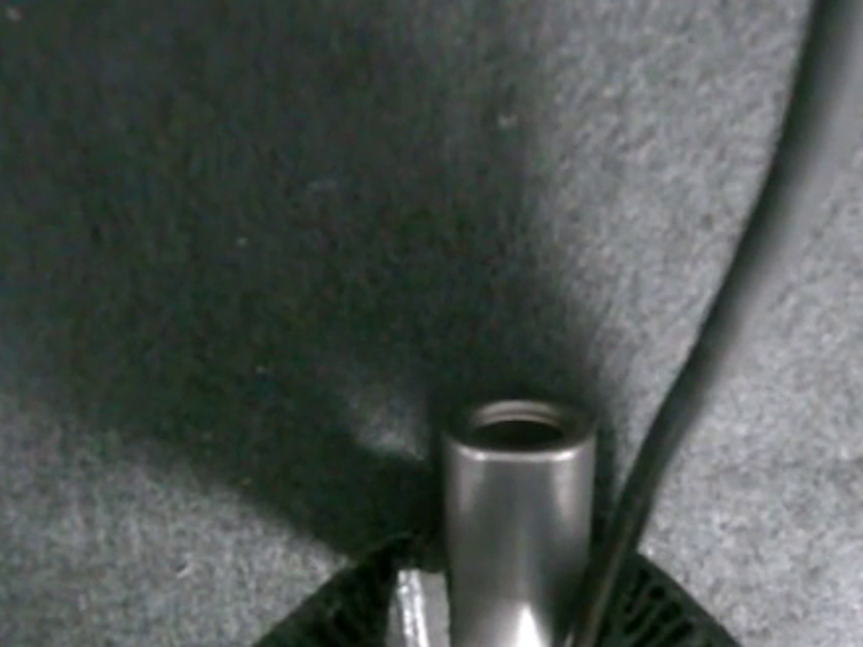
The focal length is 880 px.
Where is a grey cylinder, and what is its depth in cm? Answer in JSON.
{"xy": [519, 457], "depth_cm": 10.2}
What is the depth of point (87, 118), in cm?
10.0
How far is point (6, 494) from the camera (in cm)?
11.9
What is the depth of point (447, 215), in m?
0.103
